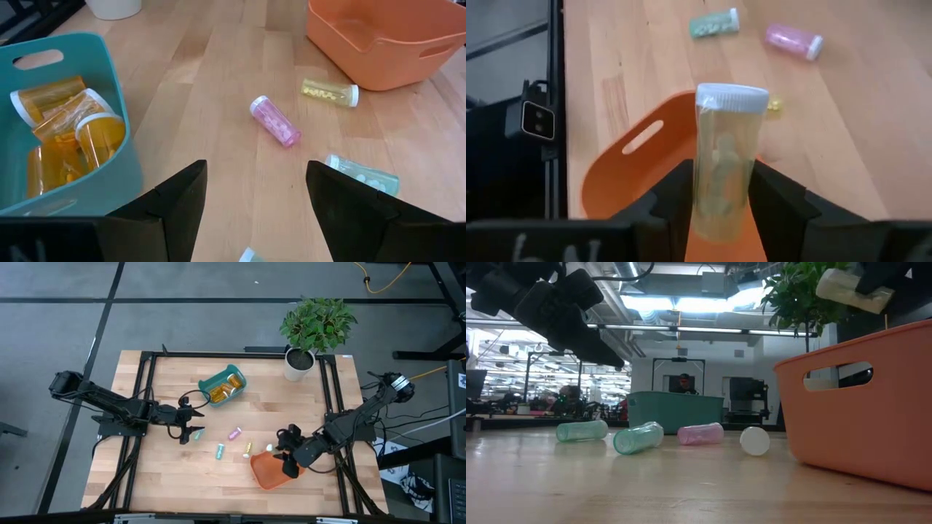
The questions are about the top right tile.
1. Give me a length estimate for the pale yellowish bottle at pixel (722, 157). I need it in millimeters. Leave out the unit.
65
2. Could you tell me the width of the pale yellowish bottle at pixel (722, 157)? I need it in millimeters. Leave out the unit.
24
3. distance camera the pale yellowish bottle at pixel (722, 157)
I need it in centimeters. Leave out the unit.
9.2
